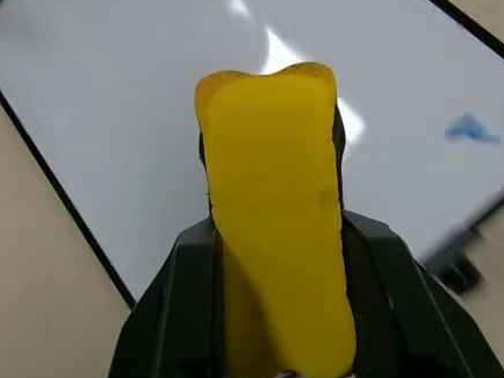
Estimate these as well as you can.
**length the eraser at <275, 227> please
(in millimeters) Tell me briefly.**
End to end, the eraser at <275, 227> spans about 59 millimeters.

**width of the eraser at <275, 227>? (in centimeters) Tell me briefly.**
The physical width of the eraser at <275, 227> comes out to 2.3 centimeters.

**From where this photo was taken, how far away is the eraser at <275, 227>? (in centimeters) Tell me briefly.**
From where the picture was taken, the eraser at <275, 227> is about 8.6 centimeters away.

